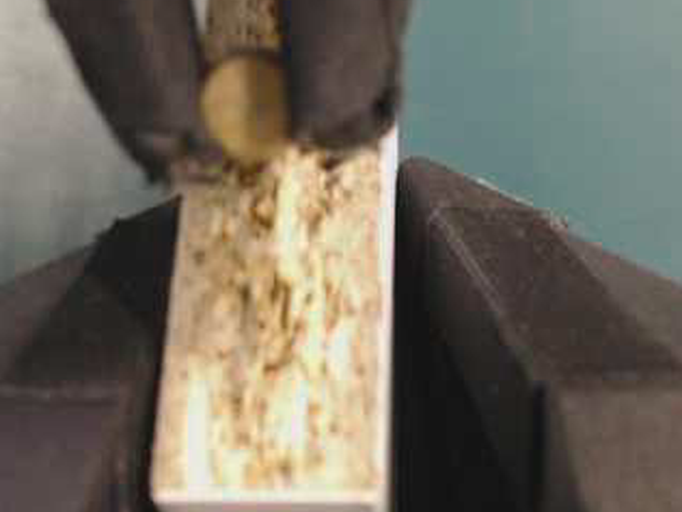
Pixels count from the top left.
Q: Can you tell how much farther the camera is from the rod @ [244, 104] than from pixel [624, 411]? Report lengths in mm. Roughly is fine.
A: The rod @ [244, 104] is farther from the camera than pixel [624, 411] by 25 mm.
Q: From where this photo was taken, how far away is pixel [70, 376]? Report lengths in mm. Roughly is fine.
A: In camera coordinates, pixel [70, 376] has a depth of 86 mm.
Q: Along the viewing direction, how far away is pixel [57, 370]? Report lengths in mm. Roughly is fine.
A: The estimated depth of pixel [57, 370] from the camera is 87 mm.
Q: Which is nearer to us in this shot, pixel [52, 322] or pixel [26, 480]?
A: Of pixel [52, 322] and pixel [26, 480], nearest the camera position is pixel [26, 480].
